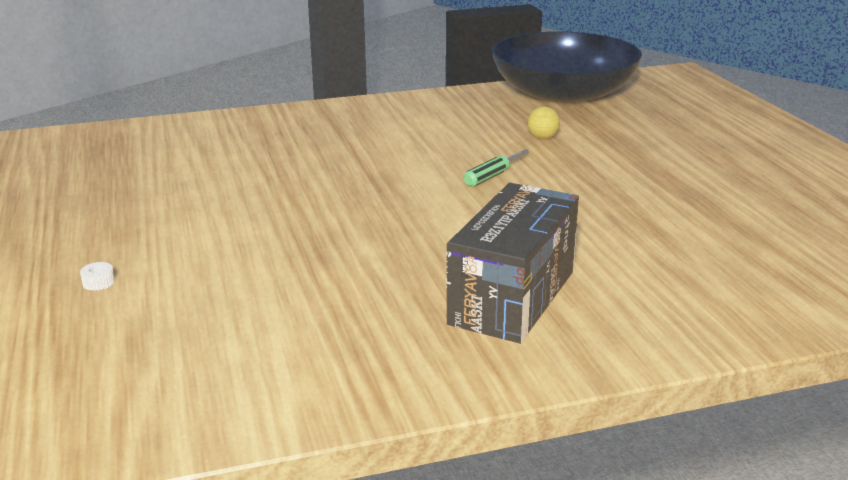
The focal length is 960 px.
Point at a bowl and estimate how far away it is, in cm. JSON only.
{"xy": [566, 58], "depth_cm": 134.4}
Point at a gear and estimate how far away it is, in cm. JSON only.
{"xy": [97, 276], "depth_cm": 81.7}
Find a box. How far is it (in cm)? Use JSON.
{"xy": [511, 261], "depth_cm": 71.4}
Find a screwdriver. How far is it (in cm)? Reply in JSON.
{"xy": [490, 169], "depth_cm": 101.7}
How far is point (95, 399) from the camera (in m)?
0.68
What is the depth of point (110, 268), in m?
0.83
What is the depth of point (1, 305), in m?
0.80
